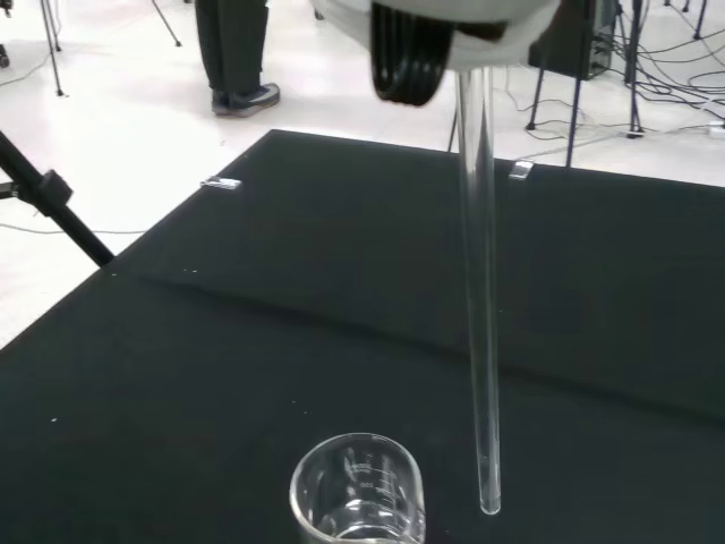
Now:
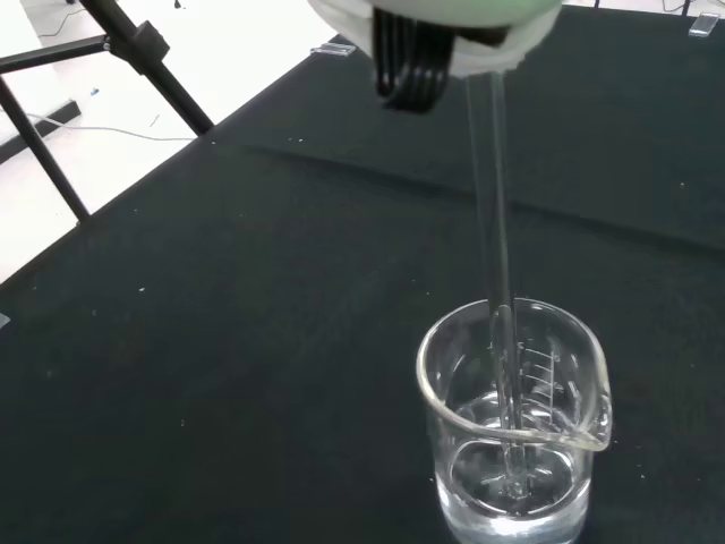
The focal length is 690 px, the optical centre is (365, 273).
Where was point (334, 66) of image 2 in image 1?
[223, 198]
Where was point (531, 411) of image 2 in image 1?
[380, 513]
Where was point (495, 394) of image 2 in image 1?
[353, 502]
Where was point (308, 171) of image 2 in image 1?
[202, 301]
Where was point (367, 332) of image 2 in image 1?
[255, 450]
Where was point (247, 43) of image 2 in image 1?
[134, 133]
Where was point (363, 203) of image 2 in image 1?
[250, 331]
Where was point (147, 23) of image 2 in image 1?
[52, 171]
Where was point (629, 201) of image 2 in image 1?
[461, 326]
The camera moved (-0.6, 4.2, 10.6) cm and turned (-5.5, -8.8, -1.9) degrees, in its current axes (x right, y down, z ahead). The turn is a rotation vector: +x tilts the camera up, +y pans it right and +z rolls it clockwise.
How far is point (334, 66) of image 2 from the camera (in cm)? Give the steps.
Match in image 1: (223, 198)
Lens distortion: small
Corrected for the turn = (223, 198) rotated by (5.5, 8.8, 1.9) degrees = (333, 129)
Disparity in y = 129 - 66 = 63 px
Pixels from centre = 129 - 273 = -144 px
Depth = (focal length * move down - pixels from centre * move ahead) / disparity = (690 * 4.2 - (-144) * 10.6) / 63 = (2898 - (-1526.4)) / 63 = 4424.4 / 63 = 70.2 cm
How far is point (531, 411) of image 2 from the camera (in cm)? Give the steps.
Match in image 1: (380, 513)
Lens distortion: small
Corrected for the turn = (380, 513) rotated by (5.5, 8.8, 1.9) degrees = (479, 446)
Disparity in x = 479 - 531 = -52 px
Pixels from centre = 479 - 365 = 114 px
Depth = (focal length * move right - pixels from centre * move ahead) / disparity = (690 * (-0.6) - 114 * 10.6) / (-52) = (-414 - 1208.4) / (-52) = -1622.4 / (-52) = 31.2 cm
